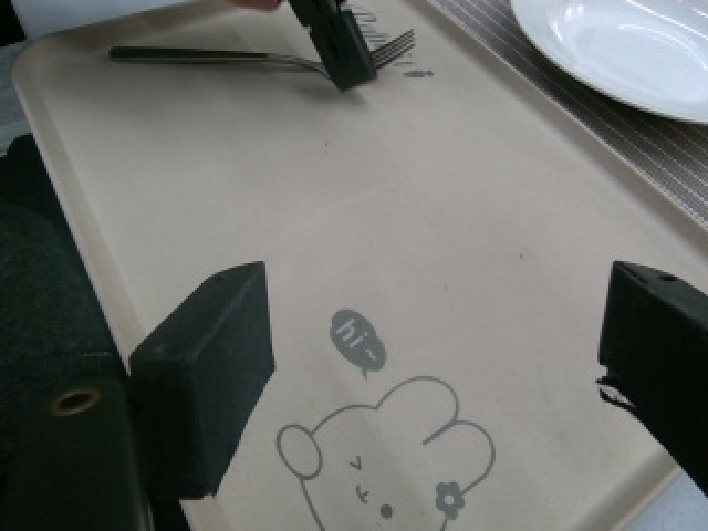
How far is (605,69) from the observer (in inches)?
12.19

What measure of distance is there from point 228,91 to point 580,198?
8.47 inches

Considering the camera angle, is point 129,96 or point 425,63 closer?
point 129,96

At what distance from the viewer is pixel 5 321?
200 millimetres

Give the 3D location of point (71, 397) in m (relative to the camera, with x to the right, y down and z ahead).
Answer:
(-0.037, 0.017, 0.066)

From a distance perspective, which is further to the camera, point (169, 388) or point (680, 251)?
point (680, 251)

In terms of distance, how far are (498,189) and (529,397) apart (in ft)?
0.378

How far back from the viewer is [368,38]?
33.1 centimetres

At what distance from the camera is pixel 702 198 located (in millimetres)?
260

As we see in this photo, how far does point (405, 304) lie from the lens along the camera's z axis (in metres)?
0.219

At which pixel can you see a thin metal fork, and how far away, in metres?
(224, 56), 0.312 metres

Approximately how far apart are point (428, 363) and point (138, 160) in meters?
0.186

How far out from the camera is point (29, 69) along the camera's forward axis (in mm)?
295

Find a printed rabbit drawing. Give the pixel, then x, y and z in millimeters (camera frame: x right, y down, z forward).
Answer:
[386, 459], at (13, 74, 183)

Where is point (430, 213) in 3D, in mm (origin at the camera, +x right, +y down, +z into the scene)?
(40, -27, 248)

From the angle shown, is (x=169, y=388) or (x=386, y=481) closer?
(x=169, y=388)

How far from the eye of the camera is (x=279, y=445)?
0.609ft

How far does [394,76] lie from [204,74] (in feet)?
0.390

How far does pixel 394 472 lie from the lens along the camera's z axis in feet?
0.591
